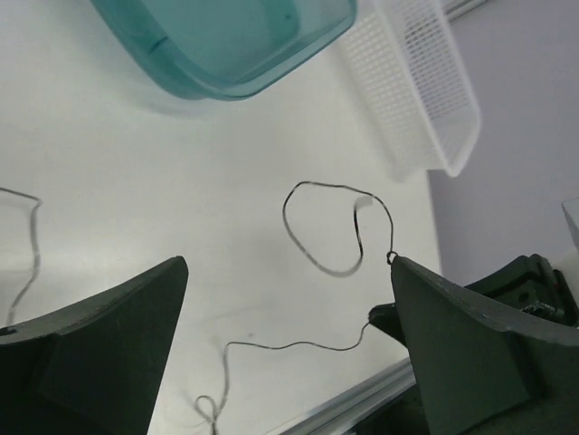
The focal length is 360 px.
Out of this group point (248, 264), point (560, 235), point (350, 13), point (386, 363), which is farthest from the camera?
point (560, 235)

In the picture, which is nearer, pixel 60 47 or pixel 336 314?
pixel 60 47

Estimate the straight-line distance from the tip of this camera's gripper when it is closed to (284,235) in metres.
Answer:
0.302

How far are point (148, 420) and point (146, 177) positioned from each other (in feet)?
0.875

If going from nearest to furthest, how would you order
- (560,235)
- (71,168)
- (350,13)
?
(71,168)
(350,13)
(560,235)

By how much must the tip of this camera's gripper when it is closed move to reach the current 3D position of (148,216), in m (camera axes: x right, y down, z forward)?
(-0.134, -0.024, 0.186)

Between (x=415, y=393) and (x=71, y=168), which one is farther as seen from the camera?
(x=415, y=393)

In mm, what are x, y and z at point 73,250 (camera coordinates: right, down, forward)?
(-178, 22, 288)

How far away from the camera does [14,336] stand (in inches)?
2.69

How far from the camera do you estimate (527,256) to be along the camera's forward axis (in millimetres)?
252

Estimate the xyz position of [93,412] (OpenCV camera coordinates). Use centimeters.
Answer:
(-4.6, 4.4, 8.2)

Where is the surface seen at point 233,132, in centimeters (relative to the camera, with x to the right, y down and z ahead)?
(-6.8, -10.7, 42.0)

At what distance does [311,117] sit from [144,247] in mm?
313

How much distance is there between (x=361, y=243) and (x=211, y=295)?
0.912 ft

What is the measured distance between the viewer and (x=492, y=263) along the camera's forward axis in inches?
29.06

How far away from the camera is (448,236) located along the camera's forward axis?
80.2cm

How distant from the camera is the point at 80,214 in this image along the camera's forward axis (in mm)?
295

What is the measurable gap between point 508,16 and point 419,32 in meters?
0.190

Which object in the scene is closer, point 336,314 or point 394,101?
point 336,314

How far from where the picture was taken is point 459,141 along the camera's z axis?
2.294ft

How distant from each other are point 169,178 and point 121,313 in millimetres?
280

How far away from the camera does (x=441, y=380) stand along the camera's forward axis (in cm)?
10.2

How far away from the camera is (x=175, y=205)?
13.98 inches

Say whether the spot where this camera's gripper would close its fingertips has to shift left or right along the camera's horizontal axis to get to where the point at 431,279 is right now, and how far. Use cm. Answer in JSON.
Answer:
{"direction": "right", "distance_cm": 4.6}

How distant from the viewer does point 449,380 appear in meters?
0.097

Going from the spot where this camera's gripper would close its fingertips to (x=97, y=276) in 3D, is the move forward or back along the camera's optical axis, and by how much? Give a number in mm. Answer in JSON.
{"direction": "forward", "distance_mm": 148}

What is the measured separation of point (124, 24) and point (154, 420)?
0.336 m
